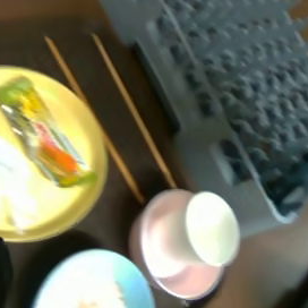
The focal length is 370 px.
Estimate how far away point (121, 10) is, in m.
0.529
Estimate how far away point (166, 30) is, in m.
0.496
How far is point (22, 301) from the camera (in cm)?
33.9
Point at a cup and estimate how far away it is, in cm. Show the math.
Location: (210, 227)
Edge pixels: (153, 228), (239, 228)
Apparent span = 239 - 153 = 86 px
Real span ≈ 10.0 cm
Depth = focal length · real span / apparent span = 370 · 10.0 / 86 = 43.0 cm
